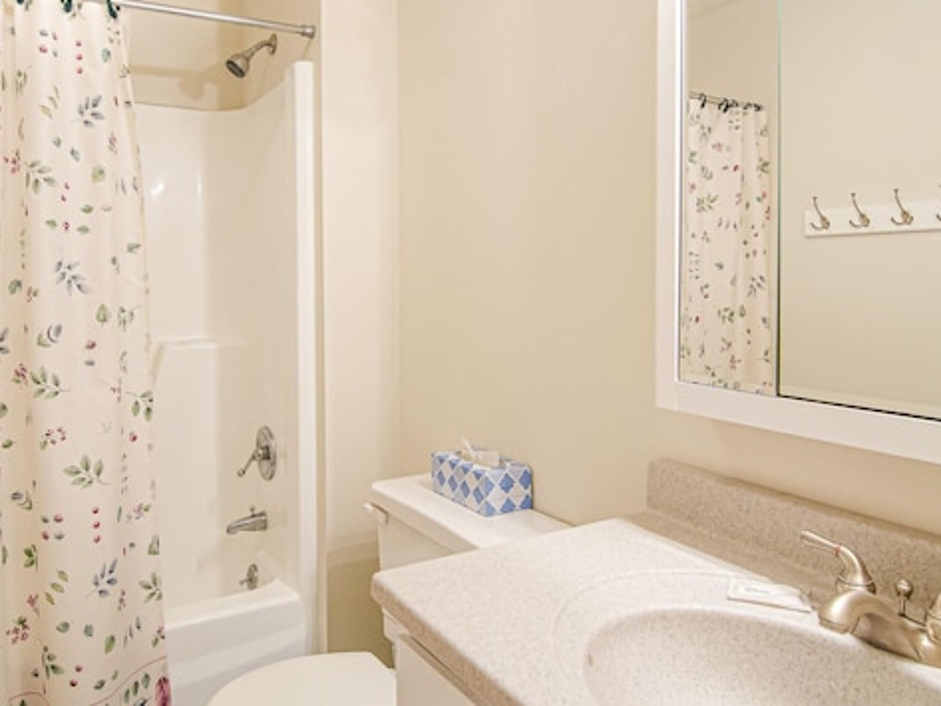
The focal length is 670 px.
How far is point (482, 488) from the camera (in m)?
1.419
